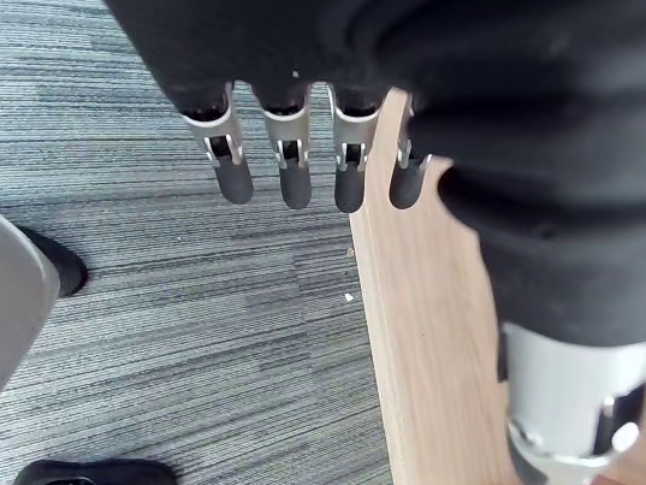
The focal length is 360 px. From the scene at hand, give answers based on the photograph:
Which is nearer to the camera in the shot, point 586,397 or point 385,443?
point 586,397

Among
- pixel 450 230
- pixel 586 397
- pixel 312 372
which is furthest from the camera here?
pixel 450 230

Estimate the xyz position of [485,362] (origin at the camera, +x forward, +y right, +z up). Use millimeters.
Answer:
(665, 307, -227)

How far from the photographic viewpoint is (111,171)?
1.795 ft

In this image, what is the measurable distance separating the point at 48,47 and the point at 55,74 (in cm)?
3.8

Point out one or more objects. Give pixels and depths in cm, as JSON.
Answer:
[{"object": "wooden panel", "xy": [424, 365], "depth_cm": 62.3}]

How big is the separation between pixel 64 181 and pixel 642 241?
0.63 metres

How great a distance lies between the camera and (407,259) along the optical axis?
0.64 meters

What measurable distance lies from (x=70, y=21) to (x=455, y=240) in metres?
0.69

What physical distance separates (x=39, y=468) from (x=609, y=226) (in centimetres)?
64.2

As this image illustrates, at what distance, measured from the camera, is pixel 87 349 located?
503 millimetres

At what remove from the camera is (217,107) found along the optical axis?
0.11 m

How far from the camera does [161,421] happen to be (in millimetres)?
521

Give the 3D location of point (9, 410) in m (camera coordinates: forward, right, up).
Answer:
(0.463, -0.394, -0.212)

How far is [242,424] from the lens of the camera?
1.833 ft

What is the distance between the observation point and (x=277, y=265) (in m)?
0.62

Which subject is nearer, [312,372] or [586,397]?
[586,397]

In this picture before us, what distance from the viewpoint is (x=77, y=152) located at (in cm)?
53.6
